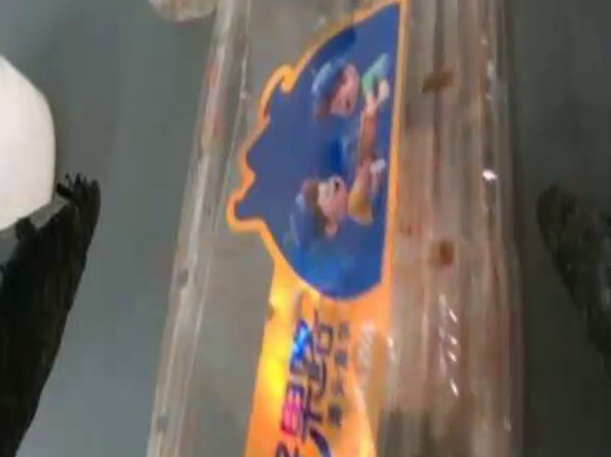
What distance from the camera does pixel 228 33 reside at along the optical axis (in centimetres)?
17.9

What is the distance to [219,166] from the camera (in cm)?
16.1

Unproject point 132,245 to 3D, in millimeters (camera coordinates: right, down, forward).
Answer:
(-83, 6, 245)

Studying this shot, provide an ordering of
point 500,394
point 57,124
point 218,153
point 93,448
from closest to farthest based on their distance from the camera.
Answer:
point 500,394, point 218,153, point 93,448, point 57,124

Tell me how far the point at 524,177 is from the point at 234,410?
0.296 feet

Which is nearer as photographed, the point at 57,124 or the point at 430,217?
the point at 430,217

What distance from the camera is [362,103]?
13.8 centimetres

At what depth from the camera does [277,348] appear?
0.427 ft

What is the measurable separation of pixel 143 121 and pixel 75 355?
9.4cm

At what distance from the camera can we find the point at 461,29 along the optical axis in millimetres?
128

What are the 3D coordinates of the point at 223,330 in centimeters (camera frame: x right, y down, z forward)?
(-2.2, 2.1, 14.1)

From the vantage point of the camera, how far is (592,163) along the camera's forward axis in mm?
136

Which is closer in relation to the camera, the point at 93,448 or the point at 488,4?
the point at 488,4

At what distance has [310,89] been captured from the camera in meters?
0.150

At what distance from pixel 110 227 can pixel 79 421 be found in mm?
71

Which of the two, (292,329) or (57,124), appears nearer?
(292,329)

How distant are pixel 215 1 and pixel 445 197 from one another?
16.7 cm

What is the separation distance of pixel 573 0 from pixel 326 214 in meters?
0.084

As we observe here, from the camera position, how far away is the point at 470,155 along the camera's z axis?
0.118 m

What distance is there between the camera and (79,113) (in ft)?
1.027

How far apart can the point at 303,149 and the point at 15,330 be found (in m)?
0.083

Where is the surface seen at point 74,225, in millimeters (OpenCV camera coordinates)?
(-48, 0, 105)

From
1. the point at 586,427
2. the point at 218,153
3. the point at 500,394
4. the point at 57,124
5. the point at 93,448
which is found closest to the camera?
the point at 500,394
